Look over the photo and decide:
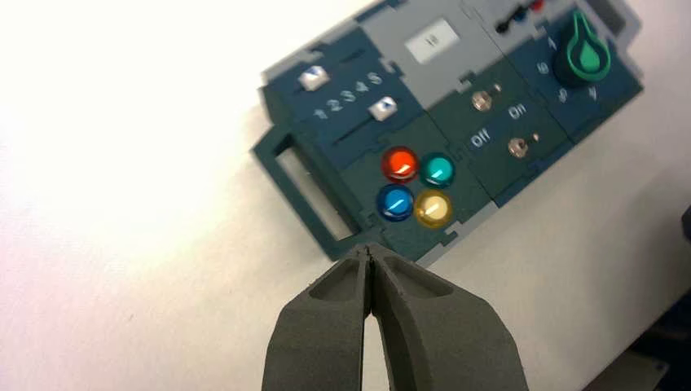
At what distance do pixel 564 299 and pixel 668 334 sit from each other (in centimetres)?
12.8

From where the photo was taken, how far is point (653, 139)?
17.35 inches

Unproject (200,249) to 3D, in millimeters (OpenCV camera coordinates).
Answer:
(-150, 55, 366)

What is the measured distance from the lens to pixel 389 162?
302 mm

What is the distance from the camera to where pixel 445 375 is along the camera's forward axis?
2.72 inches

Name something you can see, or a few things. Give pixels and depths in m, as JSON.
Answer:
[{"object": "red button", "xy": [400, 164], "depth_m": 0.301}]

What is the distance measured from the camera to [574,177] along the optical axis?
42.2 centimetres

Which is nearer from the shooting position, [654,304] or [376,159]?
[376,159]

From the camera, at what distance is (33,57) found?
1.221ft

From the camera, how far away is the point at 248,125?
0.388 metres

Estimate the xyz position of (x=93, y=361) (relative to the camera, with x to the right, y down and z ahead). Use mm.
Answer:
(-246, 161, 342)

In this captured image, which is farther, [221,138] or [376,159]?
[221,138]

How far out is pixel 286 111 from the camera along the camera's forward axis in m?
0.305

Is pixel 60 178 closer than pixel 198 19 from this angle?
Yes

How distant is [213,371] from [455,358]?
35.3 centimetres

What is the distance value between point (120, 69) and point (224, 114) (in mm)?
122

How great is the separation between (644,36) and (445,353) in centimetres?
59.3

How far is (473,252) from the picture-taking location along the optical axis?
1.299 ft
